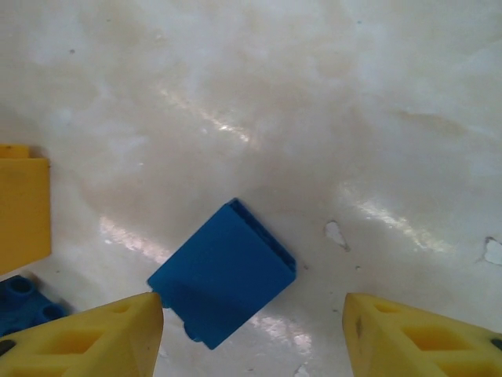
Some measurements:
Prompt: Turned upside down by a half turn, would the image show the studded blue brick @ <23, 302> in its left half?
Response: no

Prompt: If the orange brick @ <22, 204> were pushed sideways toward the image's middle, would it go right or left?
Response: right

